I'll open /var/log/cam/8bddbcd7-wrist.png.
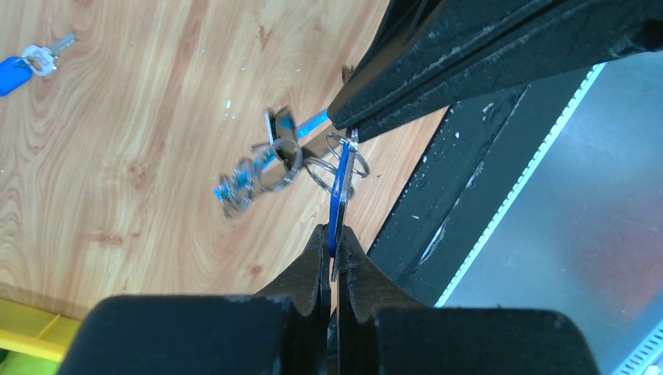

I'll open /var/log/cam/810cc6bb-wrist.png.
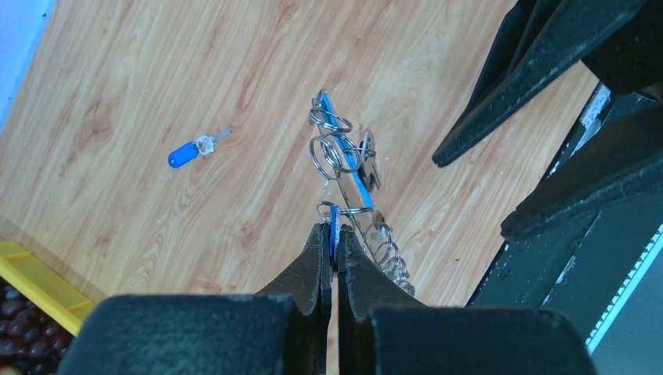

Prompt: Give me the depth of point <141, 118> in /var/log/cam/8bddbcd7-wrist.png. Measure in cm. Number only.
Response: 34.0

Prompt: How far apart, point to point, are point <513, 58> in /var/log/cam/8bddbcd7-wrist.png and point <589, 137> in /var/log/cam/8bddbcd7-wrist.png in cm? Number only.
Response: 40.0

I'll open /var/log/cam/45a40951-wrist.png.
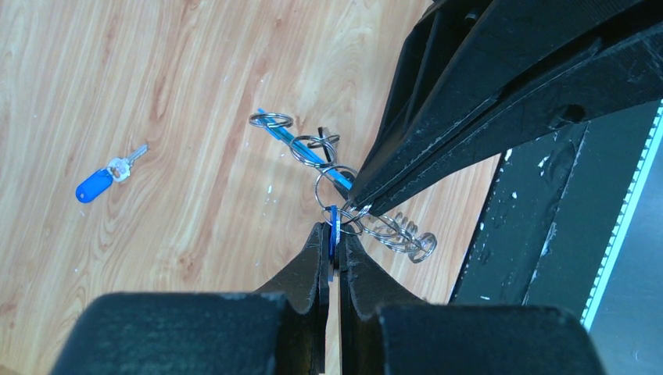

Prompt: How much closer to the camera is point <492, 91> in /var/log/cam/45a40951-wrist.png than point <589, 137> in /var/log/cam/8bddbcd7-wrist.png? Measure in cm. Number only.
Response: 29.4

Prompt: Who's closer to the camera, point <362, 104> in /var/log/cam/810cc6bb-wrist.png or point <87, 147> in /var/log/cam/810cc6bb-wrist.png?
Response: point <362, 104> in /var/log/cam/810cc6bb-wrist.png

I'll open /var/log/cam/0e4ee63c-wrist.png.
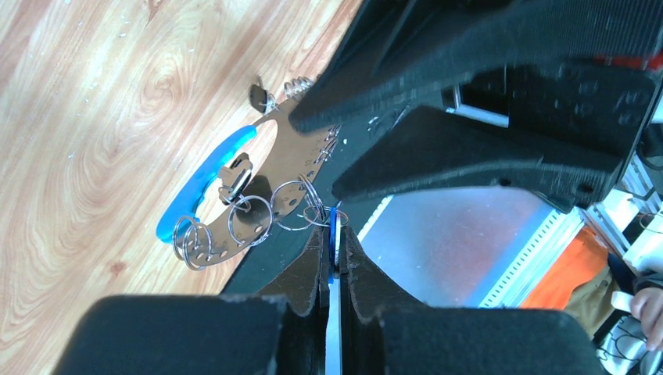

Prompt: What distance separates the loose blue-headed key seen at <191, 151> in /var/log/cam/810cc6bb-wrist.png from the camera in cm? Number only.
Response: 45.0

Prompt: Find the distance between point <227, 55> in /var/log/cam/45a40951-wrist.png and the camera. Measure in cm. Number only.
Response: 36.3

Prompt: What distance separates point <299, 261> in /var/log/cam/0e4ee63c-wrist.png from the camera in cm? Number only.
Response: 9.8

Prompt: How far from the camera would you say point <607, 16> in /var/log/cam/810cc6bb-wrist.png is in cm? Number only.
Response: 9.2

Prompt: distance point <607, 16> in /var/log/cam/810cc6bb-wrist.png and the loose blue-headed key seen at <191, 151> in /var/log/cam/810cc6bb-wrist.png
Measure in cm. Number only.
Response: 44.8

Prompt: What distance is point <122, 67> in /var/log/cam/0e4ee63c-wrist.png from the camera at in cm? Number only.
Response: 29.3

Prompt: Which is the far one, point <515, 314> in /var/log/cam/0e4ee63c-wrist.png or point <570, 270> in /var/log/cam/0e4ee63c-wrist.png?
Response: point <570, 270> in /var/log/cam/0e4ee63c-wrist.png

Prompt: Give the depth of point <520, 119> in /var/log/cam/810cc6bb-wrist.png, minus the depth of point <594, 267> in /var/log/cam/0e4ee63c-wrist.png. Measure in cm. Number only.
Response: -45.4

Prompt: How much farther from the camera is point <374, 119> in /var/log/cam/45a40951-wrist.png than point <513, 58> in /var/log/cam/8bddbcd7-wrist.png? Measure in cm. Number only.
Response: 26.7

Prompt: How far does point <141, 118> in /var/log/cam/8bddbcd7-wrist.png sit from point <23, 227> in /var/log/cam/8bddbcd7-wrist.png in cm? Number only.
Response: 18.7

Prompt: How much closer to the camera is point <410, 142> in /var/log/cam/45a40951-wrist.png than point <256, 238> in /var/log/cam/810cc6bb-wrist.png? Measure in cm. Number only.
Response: 32.1

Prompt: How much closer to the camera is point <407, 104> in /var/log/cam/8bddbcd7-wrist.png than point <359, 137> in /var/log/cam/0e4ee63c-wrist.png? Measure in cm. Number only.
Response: 31.1

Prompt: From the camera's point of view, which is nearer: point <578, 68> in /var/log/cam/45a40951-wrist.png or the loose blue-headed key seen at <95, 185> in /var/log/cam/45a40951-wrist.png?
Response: point <578, 68> in /var/log/cam/45a40951-wrist.png

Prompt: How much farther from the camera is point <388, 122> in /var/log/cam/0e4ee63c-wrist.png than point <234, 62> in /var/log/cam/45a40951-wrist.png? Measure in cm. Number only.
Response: 5.6

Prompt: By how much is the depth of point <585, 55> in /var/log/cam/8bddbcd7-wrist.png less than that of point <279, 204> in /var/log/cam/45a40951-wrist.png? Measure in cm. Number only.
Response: 28.2

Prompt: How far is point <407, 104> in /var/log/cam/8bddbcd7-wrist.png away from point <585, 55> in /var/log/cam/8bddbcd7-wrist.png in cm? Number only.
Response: 4.3

